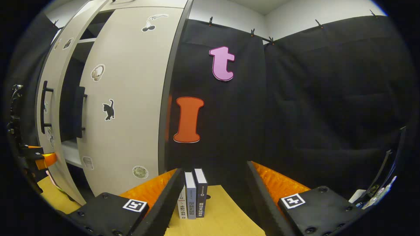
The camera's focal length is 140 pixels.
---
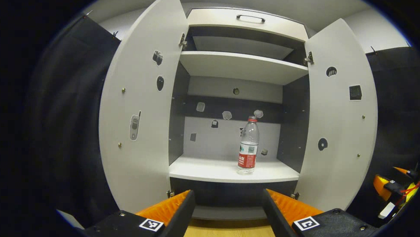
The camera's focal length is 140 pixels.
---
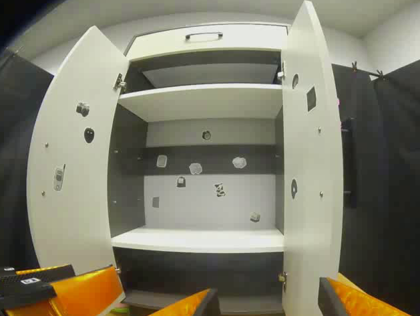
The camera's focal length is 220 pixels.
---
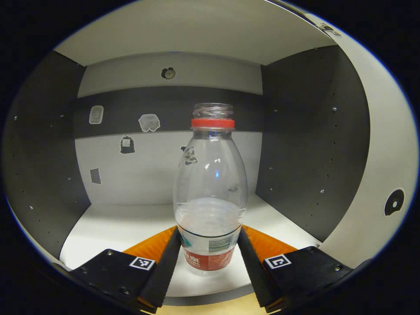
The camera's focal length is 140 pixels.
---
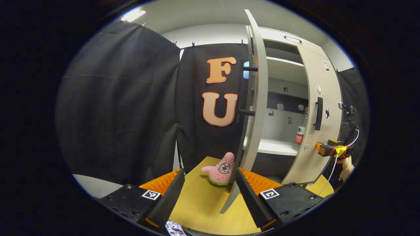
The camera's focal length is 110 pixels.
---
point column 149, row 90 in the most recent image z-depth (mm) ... 654
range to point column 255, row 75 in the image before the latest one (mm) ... 313
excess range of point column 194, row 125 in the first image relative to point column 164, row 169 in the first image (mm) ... 621
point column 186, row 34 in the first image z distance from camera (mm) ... 905
